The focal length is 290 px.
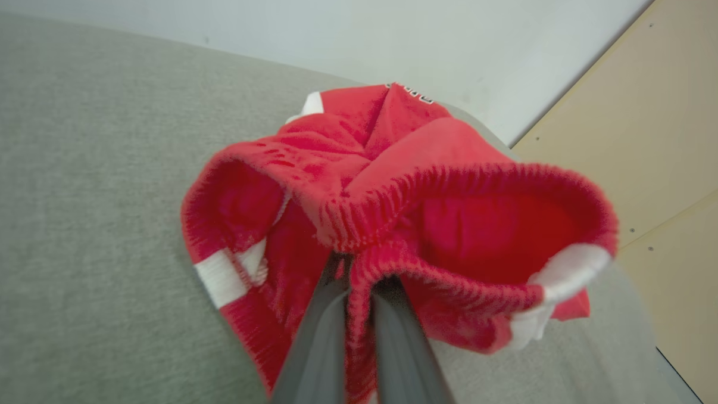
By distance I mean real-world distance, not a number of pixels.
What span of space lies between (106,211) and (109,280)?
32 millimetres

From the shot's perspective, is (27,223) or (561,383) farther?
(561,383)

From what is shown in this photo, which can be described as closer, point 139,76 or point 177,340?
point 177,340

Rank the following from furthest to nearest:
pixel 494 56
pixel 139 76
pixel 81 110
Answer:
1. pixel 494 56
2. pixel 139 76
3. pixel 81 110

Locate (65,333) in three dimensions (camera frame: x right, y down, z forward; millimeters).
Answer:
(-93, 42, 87)

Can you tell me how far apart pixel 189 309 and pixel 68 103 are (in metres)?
0.136

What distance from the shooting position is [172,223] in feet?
0.421

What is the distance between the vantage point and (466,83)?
908 millimetres

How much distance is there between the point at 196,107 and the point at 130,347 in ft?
0.506

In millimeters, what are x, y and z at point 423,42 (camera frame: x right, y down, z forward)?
(154, -386, 703)

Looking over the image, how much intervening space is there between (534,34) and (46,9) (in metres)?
1.104

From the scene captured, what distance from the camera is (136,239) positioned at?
11.6 centimetres

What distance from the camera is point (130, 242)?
11.4 cm

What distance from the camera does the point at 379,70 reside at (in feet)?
2.324

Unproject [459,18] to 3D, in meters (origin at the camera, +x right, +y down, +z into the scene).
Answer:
(0.240, -0.441, 0.693)

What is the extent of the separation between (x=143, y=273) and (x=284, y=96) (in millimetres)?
197

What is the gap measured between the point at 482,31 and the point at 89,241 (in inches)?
35.83

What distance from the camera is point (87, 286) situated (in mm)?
98

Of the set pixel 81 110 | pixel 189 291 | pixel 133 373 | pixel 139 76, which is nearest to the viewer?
pixel 133 373

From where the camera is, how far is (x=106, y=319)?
9.5 centimetres

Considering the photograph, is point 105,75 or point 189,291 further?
point 105,75

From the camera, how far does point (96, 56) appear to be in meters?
0.185

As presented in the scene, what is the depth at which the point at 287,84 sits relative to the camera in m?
0.284
